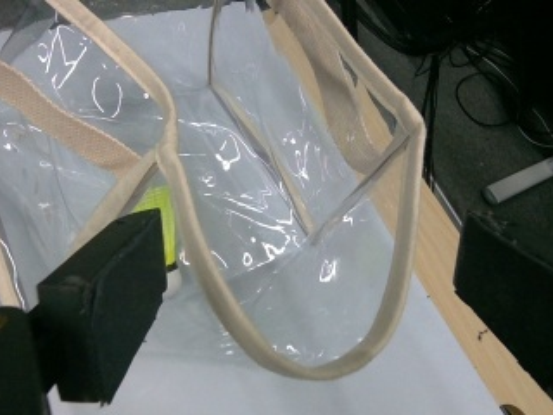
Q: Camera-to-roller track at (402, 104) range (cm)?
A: This photo doesn't show any roller track.
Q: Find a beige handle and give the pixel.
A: (173, 173)
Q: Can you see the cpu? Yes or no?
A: No
